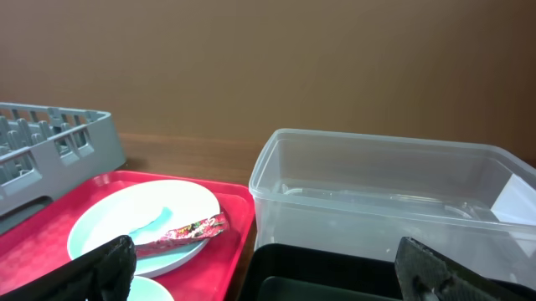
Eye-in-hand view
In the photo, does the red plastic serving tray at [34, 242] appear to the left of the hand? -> Yes.
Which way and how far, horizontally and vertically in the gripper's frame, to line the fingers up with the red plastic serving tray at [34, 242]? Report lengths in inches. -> left 11.7; down 7.1
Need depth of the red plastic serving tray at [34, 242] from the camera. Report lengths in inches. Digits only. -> 13.6
